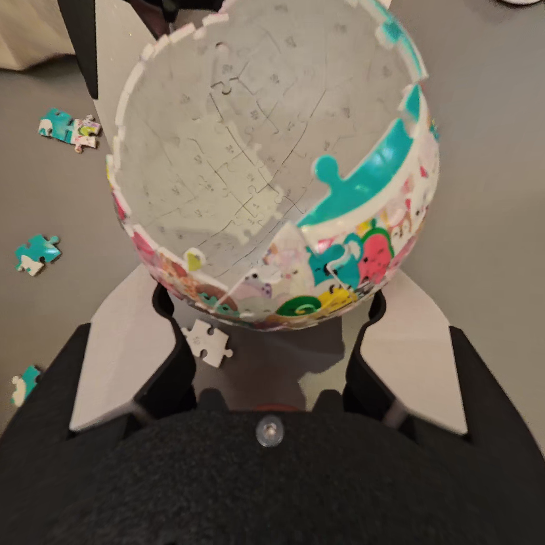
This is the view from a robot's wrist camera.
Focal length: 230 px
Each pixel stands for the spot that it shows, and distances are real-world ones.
The spot at (45, 215) from the spot at (316, 333), distance? 249 millimeters
Could you estimate how far the spot at (332, 345) is from the camera? 167 millimeters
Is the spot at (502, 50) more remote from the camera than the spot at (436, 387)? Yes
please estimate depth for the spot at (45, 215) 197 millimeters
What's the length of the vector from the spot at (137, 323) to the spot at (502, 50)? 357 millimeters
How far is the spot at (436, 387) to the spot at (446, 299)? 137 millimeters
Could you estimate how far the spot at (316, 333) is from the camera? 169 millimeters
For this photo, is the spot at (137, 323) or the spot at (446, 299) closer to the camera? The spot at (137, 323)
